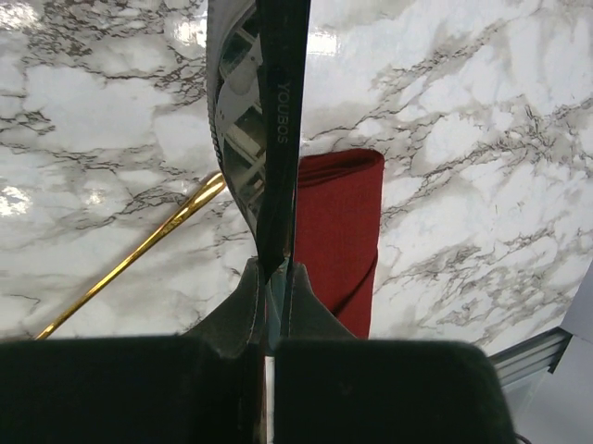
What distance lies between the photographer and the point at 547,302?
1.822 ft

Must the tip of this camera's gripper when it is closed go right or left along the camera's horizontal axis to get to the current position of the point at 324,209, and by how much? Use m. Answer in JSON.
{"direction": "right", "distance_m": 0.025}

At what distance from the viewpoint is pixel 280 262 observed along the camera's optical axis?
12.6 centimetres

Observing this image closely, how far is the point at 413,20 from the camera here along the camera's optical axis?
0.808 feet

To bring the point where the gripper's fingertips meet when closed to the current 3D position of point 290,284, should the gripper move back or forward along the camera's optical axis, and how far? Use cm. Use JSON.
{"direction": "back", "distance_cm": 3.3}

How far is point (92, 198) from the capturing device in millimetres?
202

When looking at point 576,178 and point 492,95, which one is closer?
point 492,95

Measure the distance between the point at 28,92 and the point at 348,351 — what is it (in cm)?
20.5

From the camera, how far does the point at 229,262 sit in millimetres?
262

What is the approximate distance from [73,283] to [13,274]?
1.18 inches

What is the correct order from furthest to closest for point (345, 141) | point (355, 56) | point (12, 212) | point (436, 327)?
point (436, 327) > point (345, 141) > point (355, 56) > point (12, 212)

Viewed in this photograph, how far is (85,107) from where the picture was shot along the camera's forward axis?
0.600 feet

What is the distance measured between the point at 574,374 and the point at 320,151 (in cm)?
70.0

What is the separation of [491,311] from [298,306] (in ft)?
1.552

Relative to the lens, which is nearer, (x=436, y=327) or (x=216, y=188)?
(x=216, y=188)

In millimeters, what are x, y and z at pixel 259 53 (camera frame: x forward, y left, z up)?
(93, 10, 45)

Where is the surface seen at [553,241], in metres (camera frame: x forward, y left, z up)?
(0.479, -0.340, -0.021)

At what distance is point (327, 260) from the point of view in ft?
0.941

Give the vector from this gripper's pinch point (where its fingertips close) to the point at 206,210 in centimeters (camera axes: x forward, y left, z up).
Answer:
(8.7, 5.4, 2.9)

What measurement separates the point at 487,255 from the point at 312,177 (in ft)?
0.901

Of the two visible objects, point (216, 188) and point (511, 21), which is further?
point (511, 21)

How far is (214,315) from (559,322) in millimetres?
716

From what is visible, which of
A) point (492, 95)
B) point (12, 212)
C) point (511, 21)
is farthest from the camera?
point (492, 95)

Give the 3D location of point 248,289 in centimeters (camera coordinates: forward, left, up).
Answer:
(11.0, 1.5, -1.9)

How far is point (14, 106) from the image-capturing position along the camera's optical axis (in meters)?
0.170

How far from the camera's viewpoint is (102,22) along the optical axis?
17.1 cm

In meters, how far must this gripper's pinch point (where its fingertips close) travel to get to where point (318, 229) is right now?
0.123
